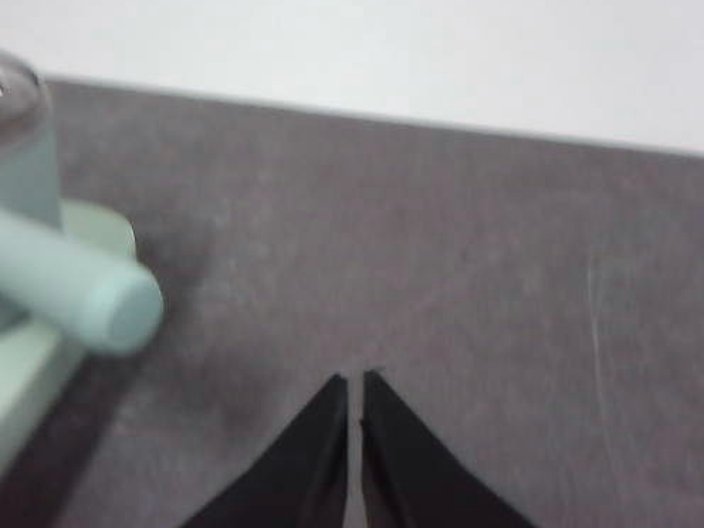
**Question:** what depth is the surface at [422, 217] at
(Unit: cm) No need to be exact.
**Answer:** 52 cm.

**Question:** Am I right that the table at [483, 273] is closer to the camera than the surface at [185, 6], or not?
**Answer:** Yes.

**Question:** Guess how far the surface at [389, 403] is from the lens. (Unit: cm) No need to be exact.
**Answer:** 11 cm.

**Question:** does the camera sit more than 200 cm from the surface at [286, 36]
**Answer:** No.

